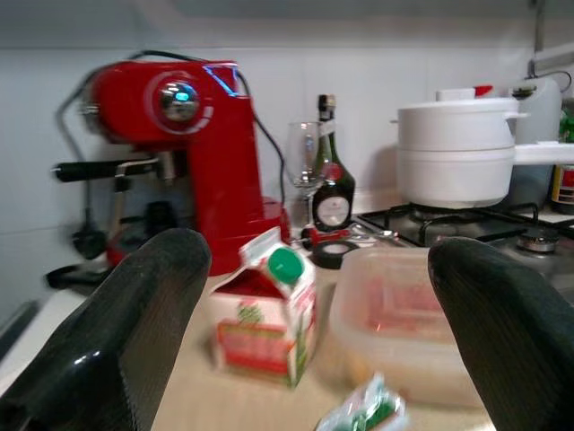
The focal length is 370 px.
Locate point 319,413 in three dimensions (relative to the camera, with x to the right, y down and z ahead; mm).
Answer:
(21, 139, 254)

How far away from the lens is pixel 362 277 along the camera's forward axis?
35.5cm

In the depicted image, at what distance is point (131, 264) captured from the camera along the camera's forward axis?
0.07m

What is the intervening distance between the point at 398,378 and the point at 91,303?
0.751 ft

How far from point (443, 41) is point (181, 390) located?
0.85 meters

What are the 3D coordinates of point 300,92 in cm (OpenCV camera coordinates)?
(2.0, -23.7, 69.8)

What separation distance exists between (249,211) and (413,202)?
0.30 meters

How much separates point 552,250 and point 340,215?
31.2cm

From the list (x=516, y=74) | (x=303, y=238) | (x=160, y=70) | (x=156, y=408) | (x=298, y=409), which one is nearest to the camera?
(x=156, y=408)

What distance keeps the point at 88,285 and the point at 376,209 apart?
0.55 meters

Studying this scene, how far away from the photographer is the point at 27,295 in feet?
1.99

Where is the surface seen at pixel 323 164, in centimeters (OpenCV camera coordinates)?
(5.9, -8.8, 63.4)

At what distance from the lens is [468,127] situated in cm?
56.2

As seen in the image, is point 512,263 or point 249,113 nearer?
point 512,263

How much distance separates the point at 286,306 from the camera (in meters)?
0.27

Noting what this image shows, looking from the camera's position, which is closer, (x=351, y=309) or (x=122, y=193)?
(x=351, y=309)

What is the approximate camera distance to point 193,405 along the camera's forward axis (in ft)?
0.87

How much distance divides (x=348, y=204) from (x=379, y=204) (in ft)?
0.52

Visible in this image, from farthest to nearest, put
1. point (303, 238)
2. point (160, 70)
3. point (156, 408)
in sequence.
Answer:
point (303, 238) > point (160, 70) > point (156, 408)

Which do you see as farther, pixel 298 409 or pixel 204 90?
pixel 204 90

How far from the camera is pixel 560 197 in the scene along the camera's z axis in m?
0.70

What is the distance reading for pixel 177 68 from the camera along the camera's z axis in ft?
1.44

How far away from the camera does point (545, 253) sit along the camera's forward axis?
0.48m
